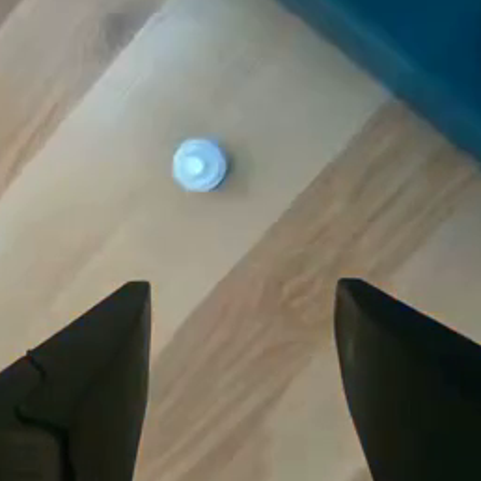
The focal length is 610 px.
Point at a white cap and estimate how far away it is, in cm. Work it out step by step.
Position in the image: (202, 164)
Edge pixels: (202, 138), (202, 191)
Size in pixels = 191 − 138 = 53 px
Physical size ≈ 1.8 cm
Distance = focal length × physical size / size in pixels = 610 × 1.8 / 53 = 20.7 cm
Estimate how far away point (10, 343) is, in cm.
25.1
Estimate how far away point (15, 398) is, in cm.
6.4
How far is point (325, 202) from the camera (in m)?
0.233
